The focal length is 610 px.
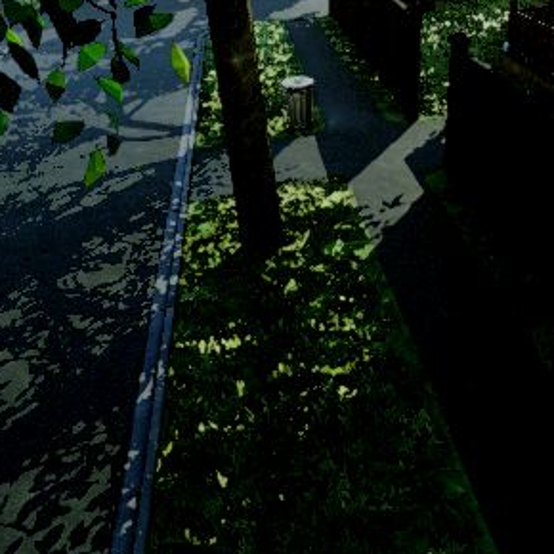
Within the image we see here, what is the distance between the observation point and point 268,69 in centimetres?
1652

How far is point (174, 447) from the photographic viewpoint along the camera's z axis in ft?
19.9

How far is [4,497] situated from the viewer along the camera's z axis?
5767mm

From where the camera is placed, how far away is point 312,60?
675 inches

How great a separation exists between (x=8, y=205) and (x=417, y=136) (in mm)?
7668

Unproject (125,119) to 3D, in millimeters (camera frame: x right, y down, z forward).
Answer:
(-3567, -3755, 14404)

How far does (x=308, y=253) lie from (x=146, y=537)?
4.51m

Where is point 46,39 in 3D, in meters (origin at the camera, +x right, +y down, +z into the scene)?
(-8.57, -8.94, 22.77)

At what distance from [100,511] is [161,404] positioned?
127 centimetres

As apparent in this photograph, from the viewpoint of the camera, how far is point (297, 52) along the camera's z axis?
59.2 feet

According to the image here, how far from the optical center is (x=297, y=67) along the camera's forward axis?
16616 mm

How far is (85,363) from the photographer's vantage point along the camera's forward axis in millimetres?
7227

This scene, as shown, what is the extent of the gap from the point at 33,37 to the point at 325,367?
483cm

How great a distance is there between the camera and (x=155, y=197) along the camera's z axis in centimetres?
1078

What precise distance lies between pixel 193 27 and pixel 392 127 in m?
13.1

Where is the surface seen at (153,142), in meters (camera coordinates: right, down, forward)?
(-2.61, -2.90, 13.01)

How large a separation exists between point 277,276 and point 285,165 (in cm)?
361

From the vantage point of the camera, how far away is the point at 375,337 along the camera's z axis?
692cm
